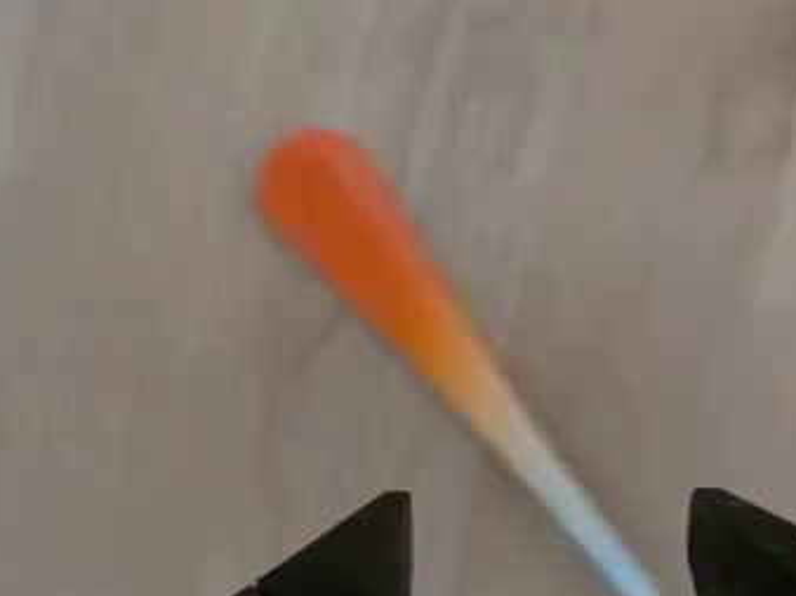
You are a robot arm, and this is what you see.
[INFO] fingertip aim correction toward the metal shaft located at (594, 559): right 0.014 metres, down 0.032 metres
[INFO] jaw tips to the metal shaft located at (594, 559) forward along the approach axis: 0.039 metres
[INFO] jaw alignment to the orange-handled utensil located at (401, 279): left 0.024 metres, up 0.025 metres
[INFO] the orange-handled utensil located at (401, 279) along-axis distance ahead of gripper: 0.046 metres
